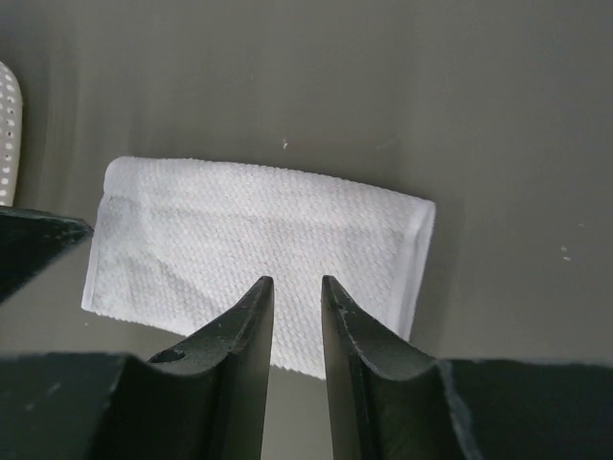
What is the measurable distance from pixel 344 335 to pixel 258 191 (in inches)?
6.87

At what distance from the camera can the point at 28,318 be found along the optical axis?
36.4cm

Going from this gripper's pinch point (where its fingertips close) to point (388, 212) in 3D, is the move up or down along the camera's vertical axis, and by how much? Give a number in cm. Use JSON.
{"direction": "up", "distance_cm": 3.1}

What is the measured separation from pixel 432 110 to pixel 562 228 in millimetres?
99

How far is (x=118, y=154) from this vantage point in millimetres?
327

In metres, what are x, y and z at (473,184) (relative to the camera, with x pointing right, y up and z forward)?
(0.098, 0.029, 0.219)

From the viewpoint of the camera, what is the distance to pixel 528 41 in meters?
0.21

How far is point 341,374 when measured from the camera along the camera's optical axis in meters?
0.08

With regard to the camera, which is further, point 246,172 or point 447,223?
point 246,172

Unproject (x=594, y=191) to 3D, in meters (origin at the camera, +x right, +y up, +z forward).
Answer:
(0.152, 0.022, 0.196)

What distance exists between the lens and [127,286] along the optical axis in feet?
0.92

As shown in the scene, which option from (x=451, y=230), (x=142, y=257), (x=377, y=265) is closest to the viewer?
(x=377, y=265)

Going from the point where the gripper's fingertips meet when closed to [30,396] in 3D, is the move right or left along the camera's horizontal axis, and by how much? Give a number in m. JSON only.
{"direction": "left", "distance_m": 0.020}

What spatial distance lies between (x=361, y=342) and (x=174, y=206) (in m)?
0.22

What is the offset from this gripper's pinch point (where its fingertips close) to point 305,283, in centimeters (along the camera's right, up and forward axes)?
(0.3, -1.1, 8.3)

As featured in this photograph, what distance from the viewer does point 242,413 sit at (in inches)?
2.81

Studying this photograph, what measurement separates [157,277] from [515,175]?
0.810ft

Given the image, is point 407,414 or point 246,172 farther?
point 246,172

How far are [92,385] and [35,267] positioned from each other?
0.723 feet

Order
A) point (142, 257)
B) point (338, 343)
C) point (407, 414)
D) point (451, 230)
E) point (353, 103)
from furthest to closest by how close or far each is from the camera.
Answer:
1. point (142, 257)
2. point (353, 103)
3. point (451, 230)
4. point (338, 343)
5. point (407, 414)

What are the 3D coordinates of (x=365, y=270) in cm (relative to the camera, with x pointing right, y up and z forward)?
(3.2, -2.0, 20.5)

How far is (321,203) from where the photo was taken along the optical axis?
0.737 ft

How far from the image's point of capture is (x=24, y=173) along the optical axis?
0.37 m

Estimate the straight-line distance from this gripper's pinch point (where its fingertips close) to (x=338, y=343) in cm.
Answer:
6.4

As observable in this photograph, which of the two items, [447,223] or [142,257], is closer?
[447,223]

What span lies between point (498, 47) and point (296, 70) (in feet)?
0.42

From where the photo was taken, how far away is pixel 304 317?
0.763 ft
